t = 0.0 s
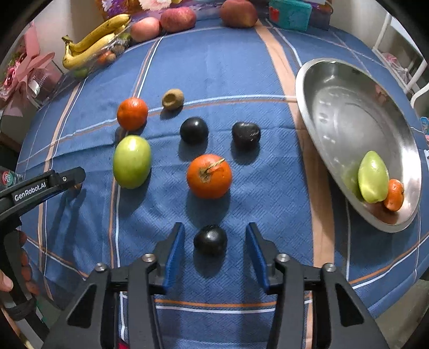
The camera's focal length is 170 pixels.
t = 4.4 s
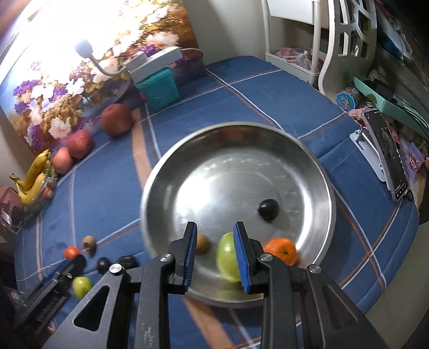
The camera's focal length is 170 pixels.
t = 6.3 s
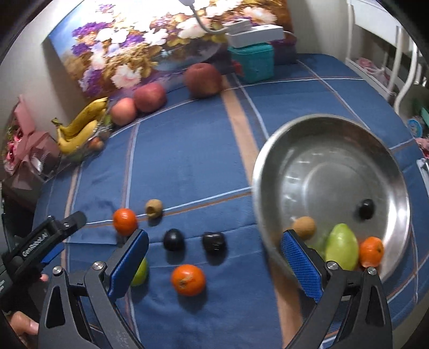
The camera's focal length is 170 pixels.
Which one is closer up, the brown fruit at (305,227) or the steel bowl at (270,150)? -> brown fruit
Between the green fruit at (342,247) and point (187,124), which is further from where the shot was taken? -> point (187,124)
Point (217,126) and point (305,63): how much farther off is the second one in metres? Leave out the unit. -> 0.049
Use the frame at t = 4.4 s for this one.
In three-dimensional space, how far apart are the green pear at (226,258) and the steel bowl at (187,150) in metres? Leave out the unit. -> 0.153
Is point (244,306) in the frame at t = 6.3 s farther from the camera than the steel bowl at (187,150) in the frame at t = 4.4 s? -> no
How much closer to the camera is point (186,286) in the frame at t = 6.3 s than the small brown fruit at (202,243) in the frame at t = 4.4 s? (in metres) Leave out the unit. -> 0.040
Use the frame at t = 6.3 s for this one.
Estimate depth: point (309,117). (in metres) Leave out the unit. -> 0.182
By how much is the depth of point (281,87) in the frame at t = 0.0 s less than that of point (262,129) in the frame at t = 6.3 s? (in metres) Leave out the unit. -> 0.066
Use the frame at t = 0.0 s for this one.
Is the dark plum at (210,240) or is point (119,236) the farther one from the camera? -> point (119,236)
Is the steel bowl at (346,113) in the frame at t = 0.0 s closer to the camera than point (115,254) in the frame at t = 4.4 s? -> yes
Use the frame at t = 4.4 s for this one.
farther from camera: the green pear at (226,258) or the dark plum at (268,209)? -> dark plum
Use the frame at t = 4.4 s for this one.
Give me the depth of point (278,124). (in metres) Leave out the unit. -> 0.254
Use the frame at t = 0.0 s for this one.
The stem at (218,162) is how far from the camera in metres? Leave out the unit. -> 0.119
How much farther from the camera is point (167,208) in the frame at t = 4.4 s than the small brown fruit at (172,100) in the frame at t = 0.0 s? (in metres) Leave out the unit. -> 0.054
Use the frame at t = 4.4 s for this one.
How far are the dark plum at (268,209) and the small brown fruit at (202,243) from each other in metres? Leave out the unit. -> 0.083
